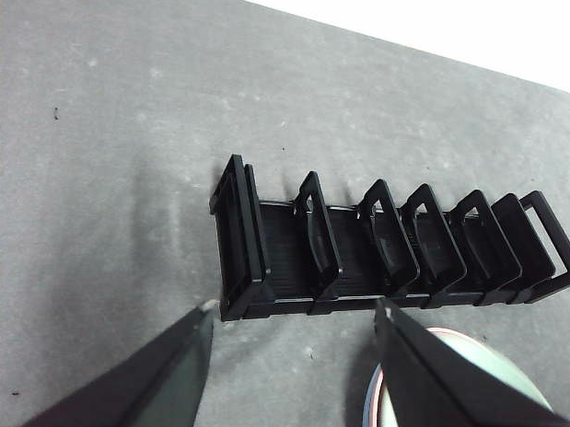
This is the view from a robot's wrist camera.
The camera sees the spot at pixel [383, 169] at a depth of 55.2 cm.
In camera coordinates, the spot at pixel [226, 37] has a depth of 57.6 cm.
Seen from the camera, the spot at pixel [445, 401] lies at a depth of 7.6 cm.
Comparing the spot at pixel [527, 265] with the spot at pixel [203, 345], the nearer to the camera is the spot at pixel [203, 345].
